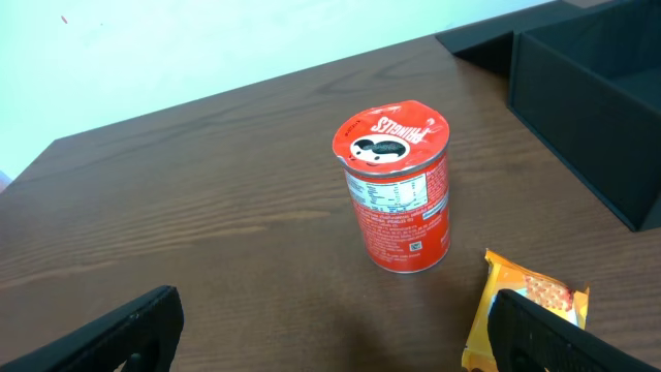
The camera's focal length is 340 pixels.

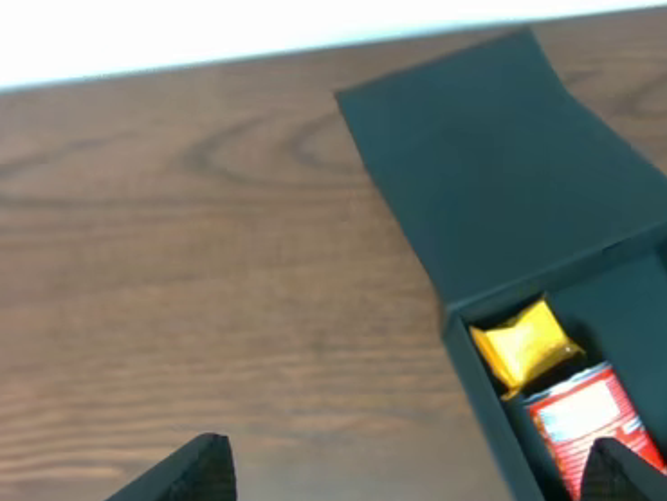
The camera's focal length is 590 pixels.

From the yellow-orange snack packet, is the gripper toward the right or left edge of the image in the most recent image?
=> left
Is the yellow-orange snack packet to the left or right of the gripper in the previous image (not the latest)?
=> right
